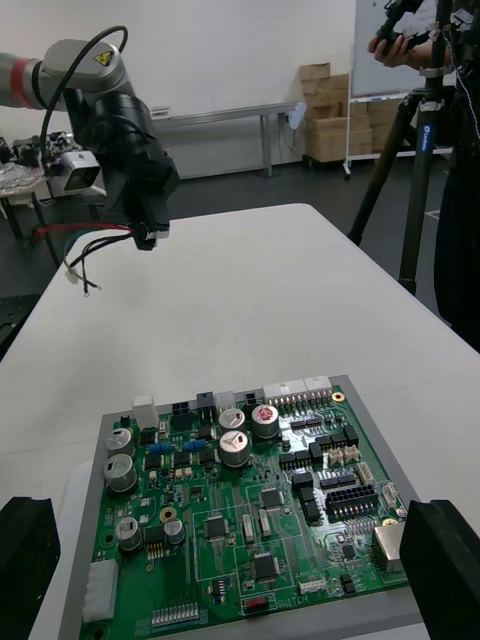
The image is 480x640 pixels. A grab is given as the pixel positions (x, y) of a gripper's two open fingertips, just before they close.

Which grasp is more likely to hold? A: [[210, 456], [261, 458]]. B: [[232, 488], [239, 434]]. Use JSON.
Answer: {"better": "A", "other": "blocked"}

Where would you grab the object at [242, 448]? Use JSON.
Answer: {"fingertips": [[212, 458], [259, 452]]}

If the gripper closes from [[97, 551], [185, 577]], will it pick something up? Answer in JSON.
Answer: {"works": false, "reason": "slips"}

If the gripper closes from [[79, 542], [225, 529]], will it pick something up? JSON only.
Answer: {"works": true}

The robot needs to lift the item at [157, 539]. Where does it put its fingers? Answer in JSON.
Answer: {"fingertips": [[108, 528], [195, 547]]}

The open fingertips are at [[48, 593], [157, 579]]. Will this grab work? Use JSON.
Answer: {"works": true}

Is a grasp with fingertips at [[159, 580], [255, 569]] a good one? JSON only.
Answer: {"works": false, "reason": "misses"}

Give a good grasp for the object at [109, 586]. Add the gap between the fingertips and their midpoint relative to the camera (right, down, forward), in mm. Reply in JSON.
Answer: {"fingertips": [[39, 597], [164, 584]], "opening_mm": 62, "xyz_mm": [-65, 132, 191]}

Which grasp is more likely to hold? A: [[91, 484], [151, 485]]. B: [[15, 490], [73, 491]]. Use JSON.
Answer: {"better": "A", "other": "misses"}

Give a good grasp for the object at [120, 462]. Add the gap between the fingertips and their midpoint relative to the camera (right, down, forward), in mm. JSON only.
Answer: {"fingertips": [[88, 498], [153, 461]], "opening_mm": 42, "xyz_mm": [-69, 98, 241]}

